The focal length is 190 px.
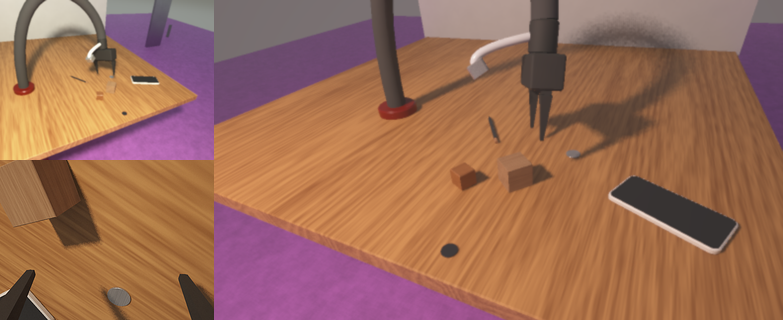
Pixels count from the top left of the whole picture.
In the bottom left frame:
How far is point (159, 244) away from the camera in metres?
0.160

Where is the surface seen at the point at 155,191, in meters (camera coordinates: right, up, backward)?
(0.036, 0.036, -0.142)

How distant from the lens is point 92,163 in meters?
0.146

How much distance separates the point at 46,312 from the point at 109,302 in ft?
0.311

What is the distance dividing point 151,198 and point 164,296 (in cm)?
9.8

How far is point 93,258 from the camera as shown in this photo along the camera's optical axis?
189 millimetres

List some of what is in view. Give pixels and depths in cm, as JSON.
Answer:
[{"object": "coin", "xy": [118, 296], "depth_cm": 20.0}, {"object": "cube", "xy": [36, 190], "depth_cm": 12.4}]

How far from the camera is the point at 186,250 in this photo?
0.512 ft

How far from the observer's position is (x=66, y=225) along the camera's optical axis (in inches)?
7.10

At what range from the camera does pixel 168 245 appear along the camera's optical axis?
0.159 m

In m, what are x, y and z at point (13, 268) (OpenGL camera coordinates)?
(-0.115, -0.035, -0.234)

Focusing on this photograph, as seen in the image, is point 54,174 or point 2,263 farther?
point 2,263

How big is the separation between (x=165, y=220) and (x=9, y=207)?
0.384 feet

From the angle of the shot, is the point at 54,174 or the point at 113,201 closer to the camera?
the point at 54,174

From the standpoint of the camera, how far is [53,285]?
8.92 inches

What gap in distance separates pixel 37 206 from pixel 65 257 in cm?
8.1

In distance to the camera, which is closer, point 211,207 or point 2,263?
point 211,207

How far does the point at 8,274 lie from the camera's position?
24.3 centimetres
